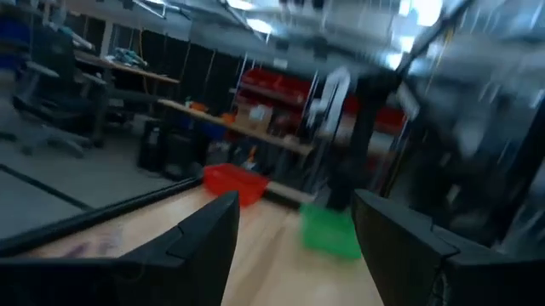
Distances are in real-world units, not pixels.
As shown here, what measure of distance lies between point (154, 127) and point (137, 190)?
785mm

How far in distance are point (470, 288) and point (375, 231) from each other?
0.035 metres

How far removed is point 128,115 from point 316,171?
8.381ft

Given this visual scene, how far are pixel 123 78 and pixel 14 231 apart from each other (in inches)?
86.84

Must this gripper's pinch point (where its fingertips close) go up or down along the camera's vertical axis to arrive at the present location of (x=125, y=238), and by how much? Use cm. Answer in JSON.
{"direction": "down", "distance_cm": 11.5}

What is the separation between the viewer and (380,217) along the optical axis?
8.2 centimetres

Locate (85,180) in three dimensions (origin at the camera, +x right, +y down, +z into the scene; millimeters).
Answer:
(-1542, 207, 2230)

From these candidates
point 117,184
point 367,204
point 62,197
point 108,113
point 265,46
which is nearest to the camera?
point 367,204

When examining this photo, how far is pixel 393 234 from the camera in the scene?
0.076 m

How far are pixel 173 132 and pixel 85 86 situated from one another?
3.360 ft

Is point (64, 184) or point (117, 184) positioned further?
point (117, 184)

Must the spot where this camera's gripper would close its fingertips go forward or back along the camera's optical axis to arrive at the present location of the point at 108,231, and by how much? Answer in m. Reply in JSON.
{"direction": "forward", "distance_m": 0.335}

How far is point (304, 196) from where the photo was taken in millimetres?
903

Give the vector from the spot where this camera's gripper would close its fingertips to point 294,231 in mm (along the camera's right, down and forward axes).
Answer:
(37, 162, 544)

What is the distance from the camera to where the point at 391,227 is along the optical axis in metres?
0.077

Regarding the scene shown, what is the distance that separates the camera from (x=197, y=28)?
4.320 m

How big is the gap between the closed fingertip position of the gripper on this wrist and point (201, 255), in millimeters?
53

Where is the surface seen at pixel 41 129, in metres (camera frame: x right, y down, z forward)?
(-2.480, -0.274, 2.899)

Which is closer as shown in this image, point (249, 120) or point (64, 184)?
point (64, 184)

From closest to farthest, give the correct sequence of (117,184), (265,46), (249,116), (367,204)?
(367,204)
(117,184)
(249,116)
(265,46)

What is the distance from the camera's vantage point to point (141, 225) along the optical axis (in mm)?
491

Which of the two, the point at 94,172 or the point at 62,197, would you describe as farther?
the point at 94,172

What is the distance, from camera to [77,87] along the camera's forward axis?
8.953ft

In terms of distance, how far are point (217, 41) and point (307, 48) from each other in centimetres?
139.4

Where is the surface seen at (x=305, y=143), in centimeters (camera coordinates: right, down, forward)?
(31.7, -12.6, 285.1)

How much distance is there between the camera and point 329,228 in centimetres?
68.2

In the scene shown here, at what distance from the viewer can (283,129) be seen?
2.879 meters
